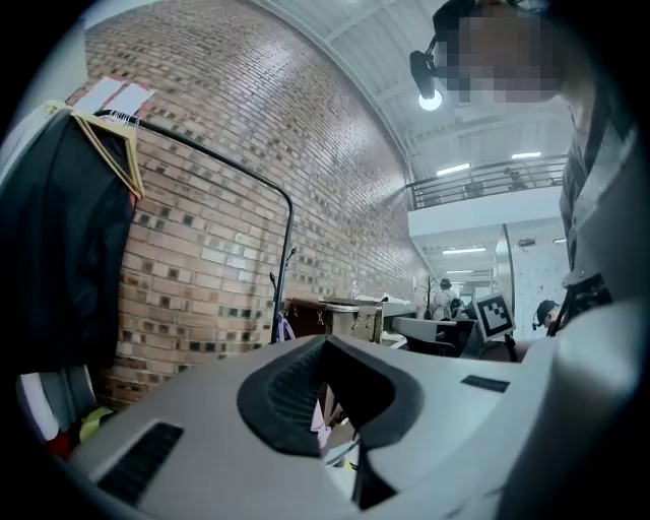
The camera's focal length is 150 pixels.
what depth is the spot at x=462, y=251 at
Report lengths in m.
~3.740 meters
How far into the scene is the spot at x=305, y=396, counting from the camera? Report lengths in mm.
~78 millimeters
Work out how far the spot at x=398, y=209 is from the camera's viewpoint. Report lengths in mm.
~2822 millimeters
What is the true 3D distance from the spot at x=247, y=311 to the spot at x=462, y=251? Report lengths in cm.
~547.1 centimeters
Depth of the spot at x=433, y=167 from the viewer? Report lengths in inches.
~161.9 inches
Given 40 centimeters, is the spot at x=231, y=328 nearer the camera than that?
no
